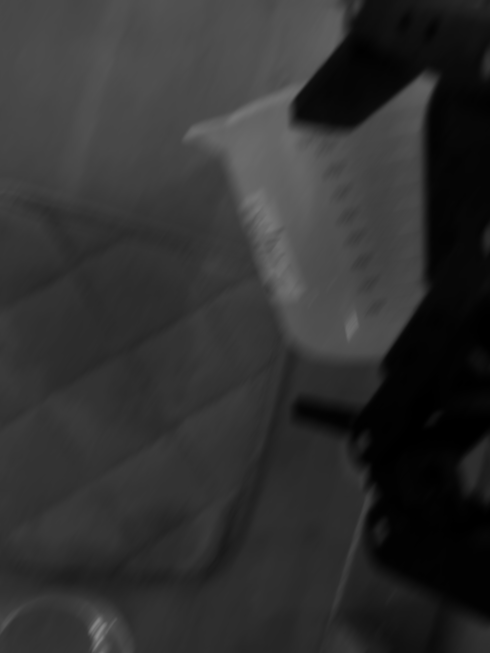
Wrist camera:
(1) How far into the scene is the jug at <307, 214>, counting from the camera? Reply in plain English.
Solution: Roughly 202mm from the viewpoint.
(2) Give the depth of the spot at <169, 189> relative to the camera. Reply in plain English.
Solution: It's about 293mm away.
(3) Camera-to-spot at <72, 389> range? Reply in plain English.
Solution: It's about 277mm away.
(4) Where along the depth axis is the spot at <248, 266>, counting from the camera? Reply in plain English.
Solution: Roughly 299mm from the viewpoint.
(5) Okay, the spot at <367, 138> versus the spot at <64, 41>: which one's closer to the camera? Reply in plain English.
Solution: It looks like the spot at <367, 138> is nearer.
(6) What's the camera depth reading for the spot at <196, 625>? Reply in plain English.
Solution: The camera is 308mm from the spot at <196, 625>.
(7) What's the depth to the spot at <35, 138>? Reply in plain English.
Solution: The camera is 274mm from the spot at <35, 138>.
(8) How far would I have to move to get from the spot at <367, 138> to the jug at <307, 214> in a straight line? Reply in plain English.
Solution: I get 35mm.
